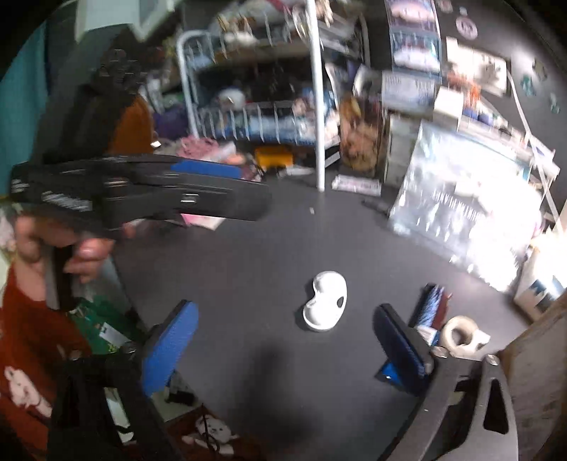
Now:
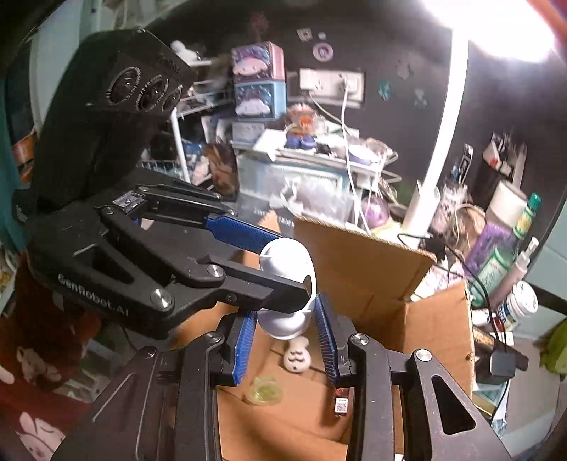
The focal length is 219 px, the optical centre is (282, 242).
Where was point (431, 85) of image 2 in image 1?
out of view
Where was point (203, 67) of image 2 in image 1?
[337, 4]
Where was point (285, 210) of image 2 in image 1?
[473, 200]
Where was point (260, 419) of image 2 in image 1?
out of view
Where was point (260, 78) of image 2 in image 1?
[424, 28]
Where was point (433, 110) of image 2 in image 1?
out of view
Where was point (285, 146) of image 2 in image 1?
[464, 116]
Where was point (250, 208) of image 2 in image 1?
[426, 188]
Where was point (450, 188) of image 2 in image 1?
out of view
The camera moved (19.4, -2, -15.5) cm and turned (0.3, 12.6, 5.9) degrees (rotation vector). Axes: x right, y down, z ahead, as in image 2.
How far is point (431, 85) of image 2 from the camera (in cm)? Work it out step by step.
Match in image 1: out of view, so can't triangulate
Depth by eye ≈ 30.0 cm
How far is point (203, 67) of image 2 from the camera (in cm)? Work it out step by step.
Match in image 1: (337, 4)
Lens distortion: too large to triangulate
Depth by eye ≈ 36.9 cm
